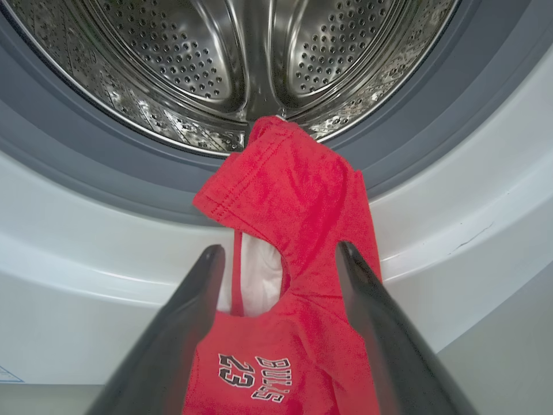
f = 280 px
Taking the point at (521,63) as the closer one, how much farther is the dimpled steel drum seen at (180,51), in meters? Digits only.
0.257
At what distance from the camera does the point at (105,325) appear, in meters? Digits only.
0.234
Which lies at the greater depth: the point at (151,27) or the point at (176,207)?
point at (151,27)
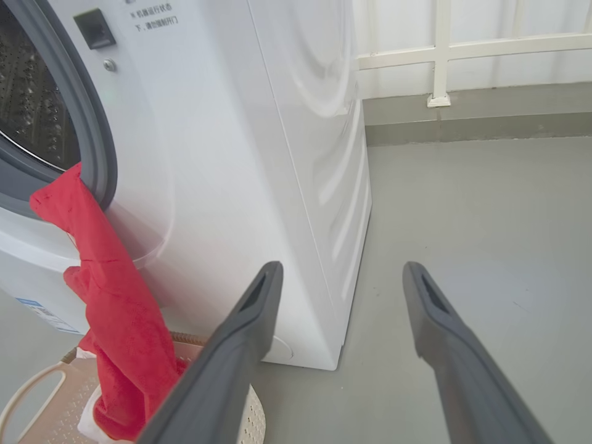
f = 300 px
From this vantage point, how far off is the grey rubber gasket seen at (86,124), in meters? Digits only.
0.259
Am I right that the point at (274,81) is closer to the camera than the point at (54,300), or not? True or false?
true
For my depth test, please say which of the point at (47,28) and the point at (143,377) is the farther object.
point at (143,377)
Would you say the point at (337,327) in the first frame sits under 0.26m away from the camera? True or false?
true
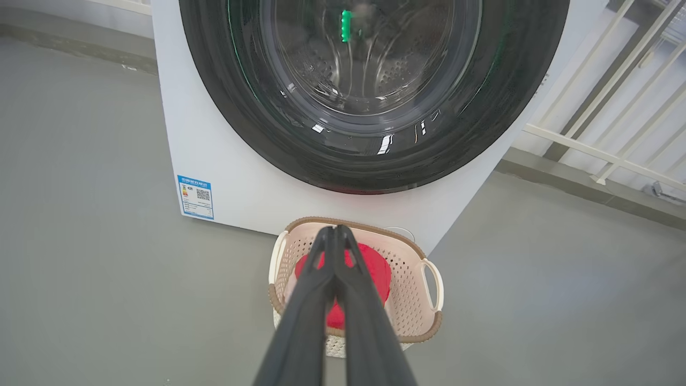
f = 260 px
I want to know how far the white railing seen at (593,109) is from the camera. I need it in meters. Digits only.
1.131
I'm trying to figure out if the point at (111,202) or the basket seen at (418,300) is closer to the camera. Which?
basket seen at (418,300)
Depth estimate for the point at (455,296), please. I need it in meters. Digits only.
0.595
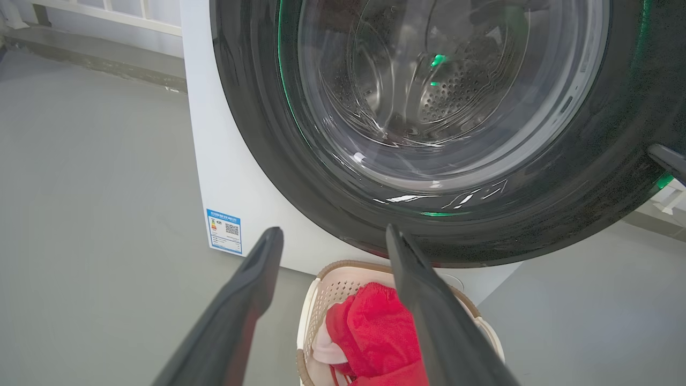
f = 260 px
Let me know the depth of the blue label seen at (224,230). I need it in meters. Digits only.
0.499
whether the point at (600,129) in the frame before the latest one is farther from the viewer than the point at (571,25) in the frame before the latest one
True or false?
true
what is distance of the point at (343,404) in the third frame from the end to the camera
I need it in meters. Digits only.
0.389
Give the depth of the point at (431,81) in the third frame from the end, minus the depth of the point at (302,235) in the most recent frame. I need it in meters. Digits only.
0.408
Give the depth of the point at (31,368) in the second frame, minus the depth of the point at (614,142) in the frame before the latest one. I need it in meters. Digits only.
-0.583
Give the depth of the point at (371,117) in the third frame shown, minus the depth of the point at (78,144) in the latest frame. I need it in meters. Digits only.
-0.286
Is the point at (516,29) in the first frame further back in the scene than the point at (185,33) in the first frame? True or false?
false
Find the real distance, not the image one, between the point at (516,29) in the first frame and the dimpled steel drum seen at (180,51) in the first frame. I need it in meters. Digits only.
0.384
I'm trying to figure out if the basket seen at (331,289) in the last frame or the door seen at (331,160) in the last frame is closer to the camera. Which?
door
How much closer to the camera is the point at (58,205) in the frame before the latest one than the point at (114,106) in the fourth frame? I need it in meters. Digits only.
0.332
